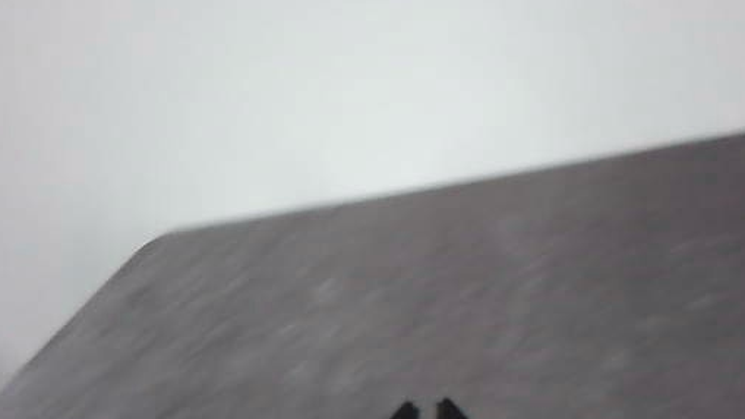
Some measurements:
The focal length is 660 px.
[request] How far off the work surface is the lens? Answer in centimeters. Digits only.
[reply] 39.1
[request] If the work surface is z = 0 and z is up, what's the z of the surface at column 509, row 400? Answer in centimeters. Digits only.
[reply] 0.0
